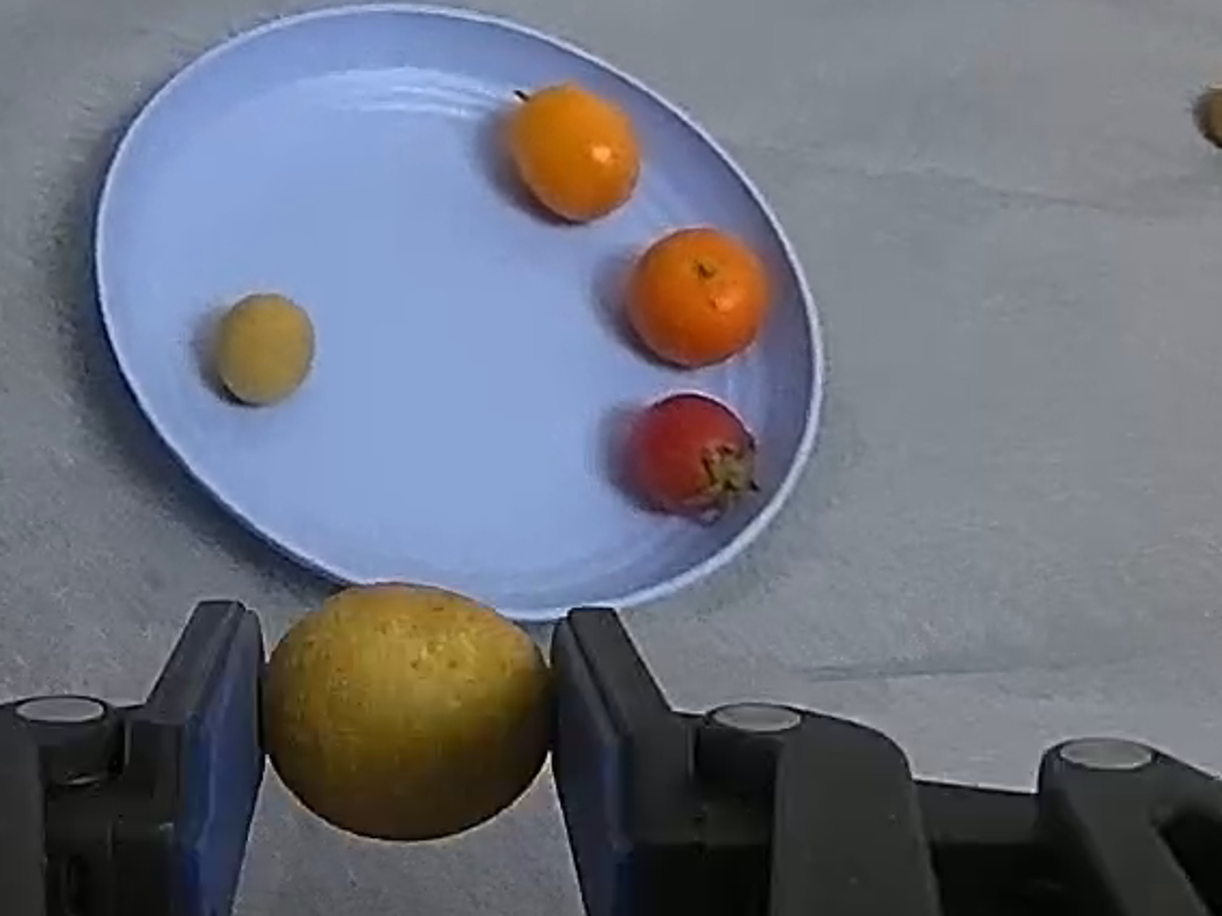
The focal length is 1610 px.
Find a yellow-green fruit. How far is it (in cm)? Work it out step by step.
Pixel: (410, 712)
Endpoints: (408, 587), (408, 841)
Span in the image = 841 - 587 = 254 px
Real span ≈ 2.2 cm
Distance = focal length · real span / span in the image = 1610 · 2.2 / 254 = 13.9 cm
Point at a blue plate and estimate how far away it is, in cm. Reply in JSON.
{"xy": [373, 197], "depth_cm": 44.7}
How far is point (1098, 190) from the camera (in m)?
0.529
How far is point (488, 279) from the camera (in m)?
0.440
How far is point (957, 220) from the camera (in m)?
0.504
